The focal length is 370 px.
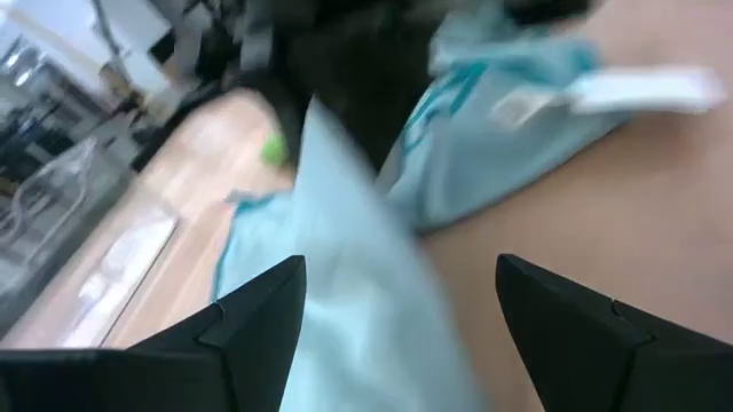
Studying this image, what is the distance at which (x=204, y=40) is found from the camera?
16.8 cm

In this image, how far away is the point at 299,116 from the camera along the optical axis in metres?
0.15

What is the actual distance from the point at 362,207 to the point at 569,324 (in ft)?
0.28

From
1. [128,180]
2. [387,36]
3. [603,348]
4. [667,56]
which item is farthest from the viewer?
[128,180]

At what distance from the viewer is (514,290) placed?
0.10 metres

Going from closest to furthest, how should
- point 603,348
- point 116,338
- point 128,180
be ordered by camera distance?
point 603,348 < point 116,338 < point 128,180

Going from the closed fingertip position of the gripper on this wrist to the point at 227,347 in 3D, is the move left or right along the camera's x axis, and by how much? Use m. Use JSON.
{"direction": "left", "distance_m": 0.033}

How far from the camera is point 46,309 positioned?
43.9cm

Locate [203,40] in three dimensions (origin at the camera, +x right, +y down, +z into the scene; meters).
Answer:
(-0.076, -0.078, 0.168)

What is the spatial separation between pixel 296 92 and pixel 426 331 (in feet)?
0.35

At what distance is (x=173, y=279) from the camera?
31.6 cm

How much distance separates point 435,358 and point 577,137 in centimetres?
11.8

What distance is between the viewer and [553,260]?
0.499ft

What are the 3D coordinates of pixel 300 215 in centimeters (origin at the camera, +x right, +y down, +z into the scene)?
(-2.8, 0.2, 15.0)

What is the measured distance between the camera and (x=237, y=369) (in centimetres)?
6.4

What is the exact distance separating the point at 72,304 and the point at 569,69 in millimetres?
512

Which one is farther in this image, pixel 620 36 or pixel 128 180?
pixel 128 180

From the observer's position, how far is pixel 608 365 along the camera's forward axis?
0.211ft

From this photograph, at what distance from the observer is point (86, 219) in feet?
1.83

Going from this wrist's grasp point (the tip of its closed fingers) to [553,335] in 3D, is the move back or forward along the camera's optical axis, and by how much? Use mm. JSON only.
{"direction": "back", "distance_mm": 30}

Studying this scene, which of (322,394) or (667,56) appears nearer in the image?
(322,394)

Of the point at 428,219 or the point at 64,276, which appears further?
the point at 64,276

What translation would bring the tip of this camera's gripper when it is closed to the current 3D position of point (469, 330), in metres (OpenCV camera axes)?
(0.031, 0.031, 0.043)

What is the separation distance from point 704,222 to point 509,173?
0.250ft

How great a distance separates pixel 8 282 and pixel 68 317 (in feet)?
0.63

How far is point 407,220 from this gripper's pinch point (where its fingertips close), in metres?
0.10

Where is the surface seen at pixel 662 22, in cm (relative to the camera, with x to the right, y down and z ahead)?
(16.4, -10.5, 20.5)
